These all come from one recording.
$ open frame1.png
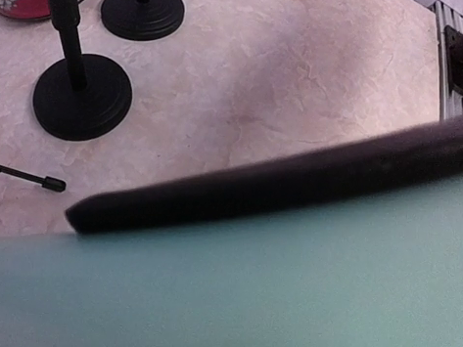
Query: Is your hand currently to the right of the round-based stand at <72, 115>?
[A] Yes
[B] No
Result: [A]
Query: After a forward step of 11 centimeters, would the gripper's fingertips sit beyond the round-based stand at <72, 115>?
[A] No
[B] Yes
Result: [A]
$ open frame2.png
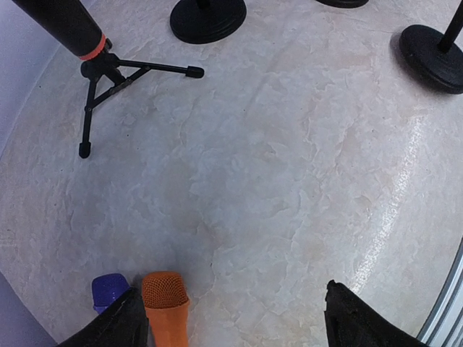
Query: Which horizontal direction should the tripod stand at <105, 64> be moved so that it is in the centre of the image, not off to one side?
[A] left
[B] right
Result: [B]
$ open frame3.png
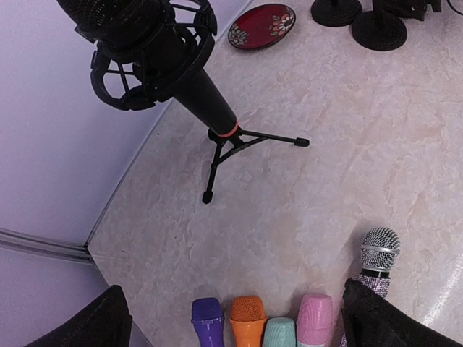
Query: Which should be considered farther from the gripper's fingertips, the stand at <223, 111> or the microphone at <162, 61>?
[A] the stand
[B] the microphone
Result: [A]
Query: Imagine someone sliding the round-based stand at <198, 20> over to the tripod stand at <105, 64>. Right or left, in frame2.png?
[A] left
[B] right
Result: [A]
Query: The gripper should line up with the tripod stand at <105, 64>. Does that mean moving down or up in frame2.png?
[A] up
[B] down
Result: [A]
